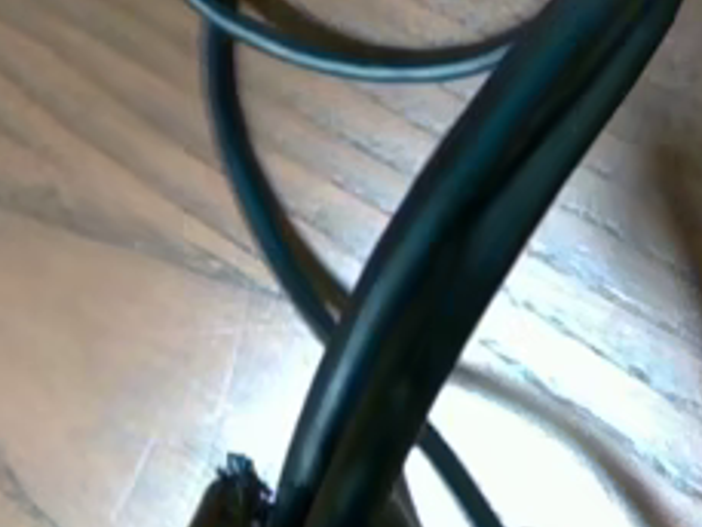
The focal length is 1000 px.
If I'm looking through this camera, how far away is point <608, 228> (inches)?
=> 6 inches
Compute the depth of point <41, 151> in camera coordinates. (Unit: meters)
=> 0.19 meters
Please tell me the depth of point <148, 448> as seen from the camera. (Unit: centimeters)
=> 19 centimeters
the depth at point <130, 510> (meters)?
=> 0.20 meters
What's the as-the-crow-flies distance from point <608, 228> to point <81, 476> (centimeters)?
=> 11 centimeters
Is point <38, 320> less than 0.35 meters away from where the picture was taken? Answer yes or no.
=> yes
